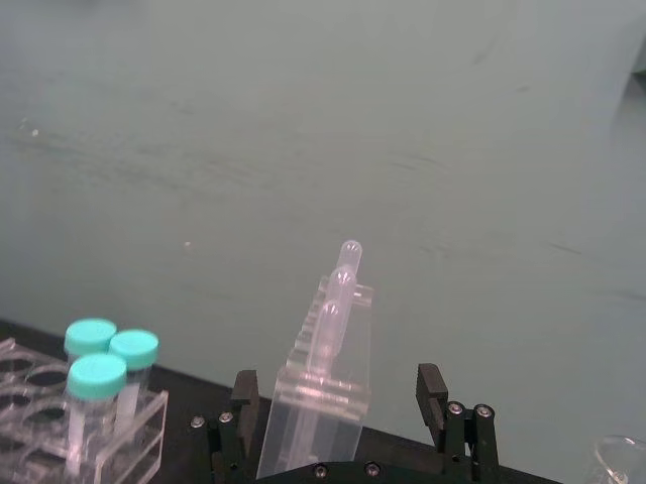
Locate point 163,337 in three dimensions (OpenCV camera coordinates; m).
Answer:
(-0.318, 0.190, 0.797)

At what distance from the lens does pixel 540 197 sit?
615 millimetres

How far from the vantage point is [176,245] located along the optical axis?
2.429 feet

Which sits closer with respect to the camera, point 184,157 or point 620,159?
point 620,159

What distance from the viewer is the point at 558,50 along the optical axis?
56.4cm

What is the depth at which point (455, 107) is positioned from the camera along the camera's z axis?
0.602m

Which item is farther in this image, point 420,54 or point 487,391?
point 487,391

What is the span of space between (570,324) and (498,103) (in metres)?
0.382

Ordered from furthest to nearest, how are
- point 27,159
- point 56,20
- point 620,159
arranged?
point 27,159 → point 56,20 → point 620,159

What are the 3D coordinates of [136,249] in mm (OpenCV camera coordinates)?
(-351, 13, 755)

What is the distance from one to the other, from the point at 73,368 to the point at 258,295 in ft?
1.595

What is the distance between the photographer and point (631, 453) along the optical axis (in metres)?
0.338

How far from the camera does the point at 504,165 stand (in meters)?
0.612

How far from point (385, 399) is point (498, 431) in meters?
0.214

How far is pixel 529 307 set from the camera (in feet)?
2.167

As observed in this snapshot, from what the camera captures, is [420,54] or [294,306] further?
[294,306]

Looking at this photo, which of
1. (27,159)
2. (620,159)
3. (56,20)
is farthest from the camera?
(27,159)

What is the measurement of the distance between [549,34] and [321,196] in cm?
40.6

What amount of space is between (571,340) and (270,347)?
0.532 meters

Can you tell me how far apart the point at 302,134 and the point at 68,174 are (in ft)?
1.490

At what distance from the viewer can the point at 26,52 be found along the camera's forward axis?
695 millimetres

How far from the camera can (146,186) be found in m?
0.719

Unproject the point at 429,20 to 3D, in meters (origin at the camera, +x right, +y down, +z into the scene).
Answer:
(0.159, -0.327, 0.579)
